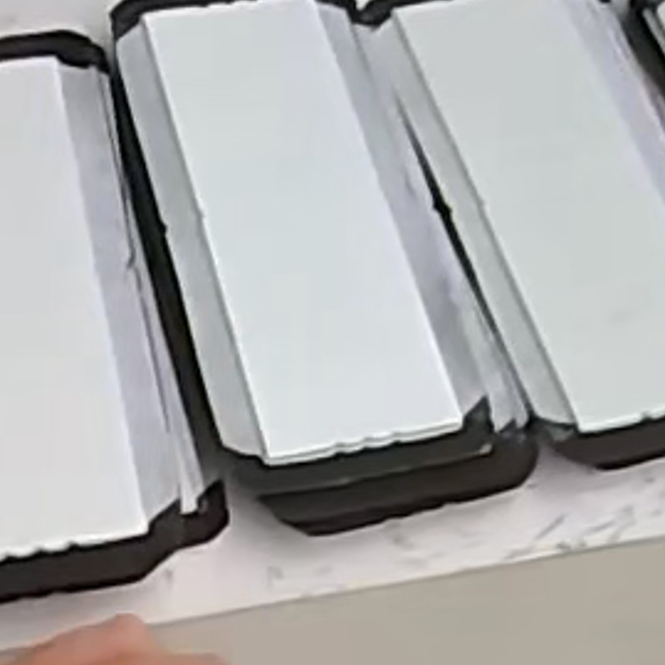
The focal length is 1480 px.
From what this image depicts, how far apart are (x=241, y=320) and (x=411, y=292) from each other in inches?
1.79

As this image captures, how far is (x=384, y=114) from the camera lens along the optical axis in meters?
0.421

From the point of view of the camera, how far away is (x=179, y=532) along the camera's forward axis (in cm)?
36.7

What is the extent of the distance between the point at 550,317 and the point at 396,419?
53mm

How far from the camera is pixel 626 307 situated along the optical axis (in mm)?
404

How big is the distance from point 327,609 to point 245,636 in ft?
0.070

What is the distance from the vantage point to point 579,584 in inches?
14.96

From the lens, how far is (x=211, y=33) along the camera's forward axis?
436mm

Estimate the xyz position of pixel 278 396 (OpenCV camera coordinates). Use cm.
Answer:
(-1.4, 1.6, 37.3)

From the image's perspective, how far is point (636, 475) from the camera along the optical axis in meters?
0.388

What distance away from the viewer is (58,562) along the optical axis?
0.351 metres

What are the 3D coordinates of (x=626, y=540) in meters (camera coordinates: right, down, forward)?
(0.075, 0.053, 0.385)

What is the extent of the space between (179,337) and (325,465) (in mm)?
54

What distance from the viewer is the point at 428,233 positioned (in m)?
0.403

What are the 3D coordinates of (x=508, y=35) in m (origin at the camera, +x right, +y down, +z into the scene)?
(0.053, -0.089, 0.448)

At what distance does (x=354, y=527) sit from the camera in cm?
37.1

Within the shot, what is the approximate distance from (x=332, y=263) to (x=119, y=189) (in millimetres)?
64

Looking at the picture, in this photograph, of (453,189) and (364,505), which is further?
(453,189)

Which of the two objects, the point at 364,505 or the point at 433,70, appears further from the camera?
the point at 433,70

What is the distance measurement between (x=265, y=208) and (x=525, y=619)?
0.411 feet

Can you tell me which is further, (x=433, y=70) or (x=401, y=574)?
(x=433, y=70)
